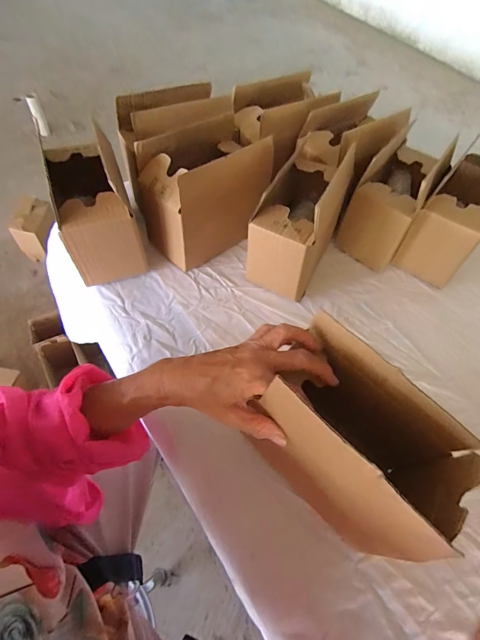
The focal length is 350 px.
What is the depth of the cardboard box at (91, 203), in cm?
50.3
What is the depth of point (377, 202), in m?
0.52
